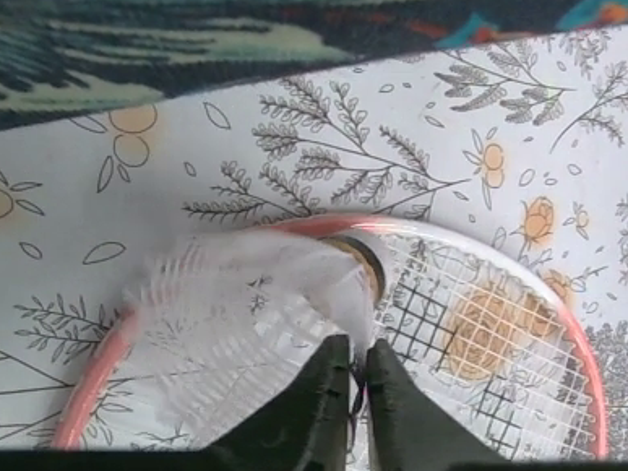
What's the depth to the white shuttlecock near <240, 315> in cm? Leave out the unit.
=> 18.4
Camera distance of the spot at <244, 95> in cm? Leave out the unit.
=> 19.5
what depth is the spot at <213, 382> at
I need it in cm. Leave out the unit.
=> 19.0
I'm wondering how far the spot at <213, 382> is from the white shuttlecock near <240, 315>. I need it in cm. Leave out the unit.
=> 2.3
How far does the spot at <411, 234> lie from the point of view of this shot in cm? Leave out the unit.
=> 22.9
